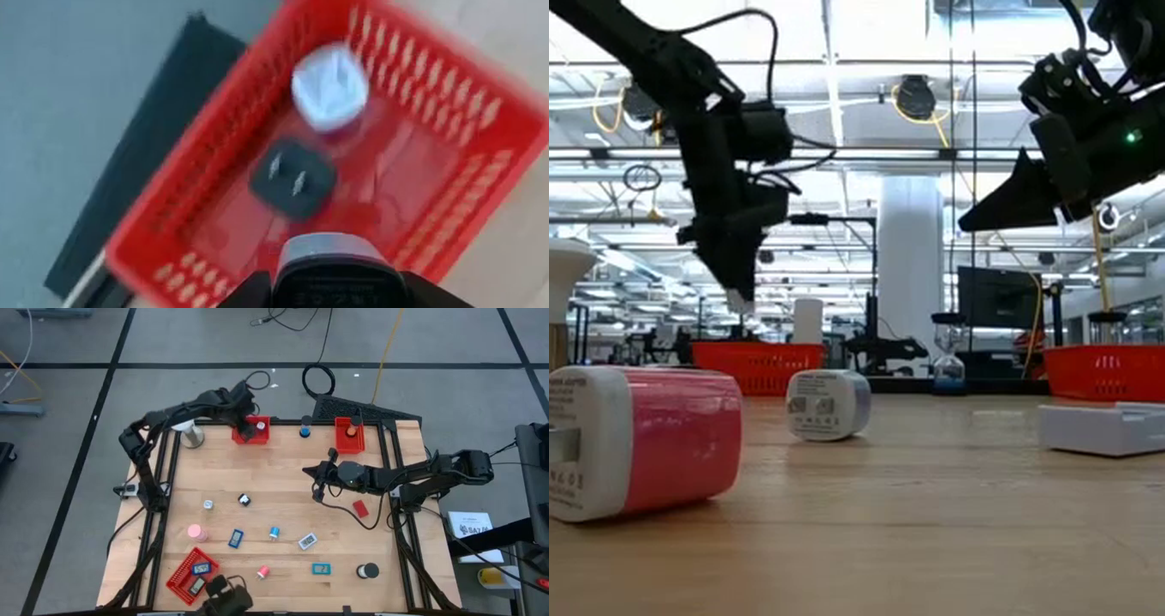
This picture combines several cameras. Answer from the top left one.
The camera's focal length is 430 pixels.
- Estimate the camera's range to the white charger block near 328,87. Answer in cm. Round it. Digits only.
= 18
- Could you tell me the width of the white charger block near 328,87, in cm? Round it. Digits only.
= 3
